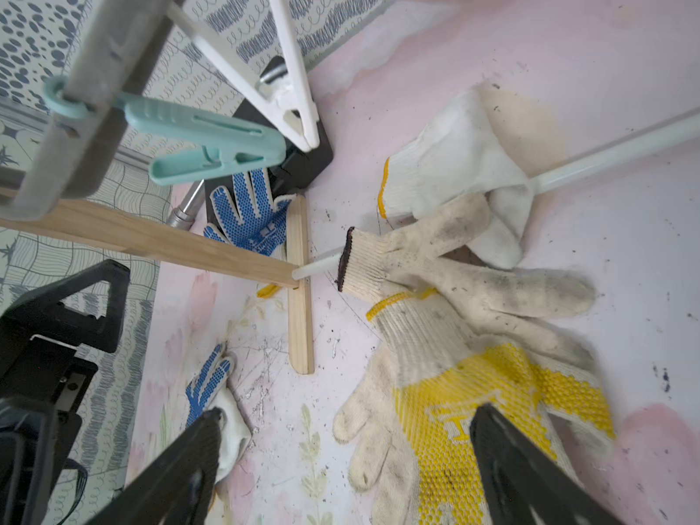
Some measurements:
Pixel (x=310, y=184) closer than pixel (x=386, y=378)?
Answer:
No
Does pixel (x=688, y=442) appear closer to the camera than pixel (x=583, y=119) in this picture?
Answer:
Yes
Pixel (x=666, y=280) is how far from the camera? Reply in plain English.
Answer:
Its depth is about 18.6cm.
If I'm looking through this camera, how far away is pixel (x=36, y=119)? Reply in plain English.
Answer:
61.4cm.
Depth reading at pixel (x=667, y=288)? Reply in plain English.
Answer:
Its depth is about 18.5cm.
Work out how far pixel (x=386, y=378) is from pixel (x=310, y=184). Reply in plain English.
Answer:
26.4cm
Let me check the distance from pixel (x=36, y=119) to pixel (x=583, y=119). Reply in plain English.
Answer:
approx 95.9cm
